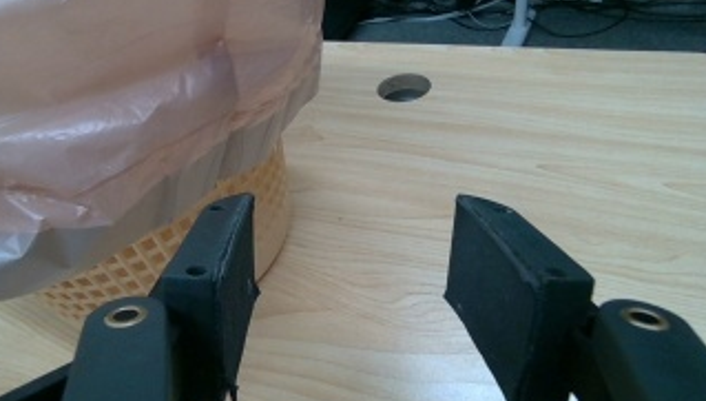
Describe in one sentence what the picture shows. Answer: A black two-fingered gripper is held over a light wood-grain table, beside a tan lattice-patterned bin lined with a translucent pinkish plastic bag.
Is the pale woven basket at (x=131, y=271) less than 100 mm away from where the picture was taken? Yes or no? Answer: No.
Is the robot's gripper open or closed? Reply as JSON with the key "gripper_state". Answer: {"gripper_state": "open"}
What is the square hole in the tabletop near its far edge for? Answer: The hole is round, not square; it's probably for cables.
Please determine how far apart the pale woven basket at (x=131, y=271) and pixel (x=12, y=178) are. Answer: Approx. 129 mm.
